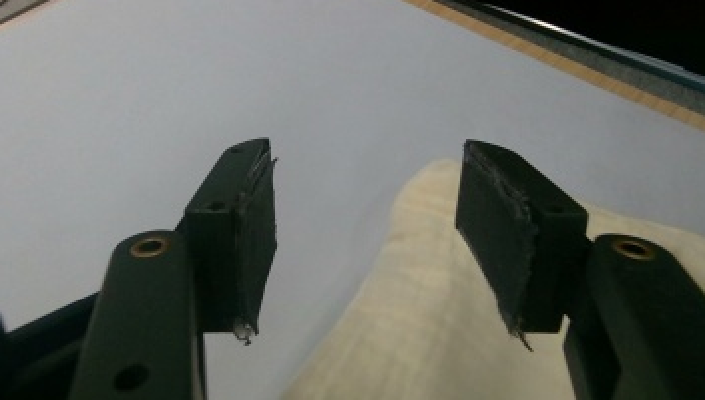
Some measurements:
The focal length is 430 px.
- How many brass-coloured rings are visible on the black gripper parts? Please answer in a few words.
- Two brass-coloured rings.
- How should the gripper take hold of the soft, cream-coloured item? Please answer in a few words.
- Pinch a fold and lift gently.
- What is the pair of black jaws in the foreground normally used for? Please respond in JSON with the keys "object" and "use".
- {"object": "gripper jaws", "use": "grasping and holding items"}
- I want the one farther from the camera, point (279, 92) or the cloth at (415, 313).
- point (279, 92)
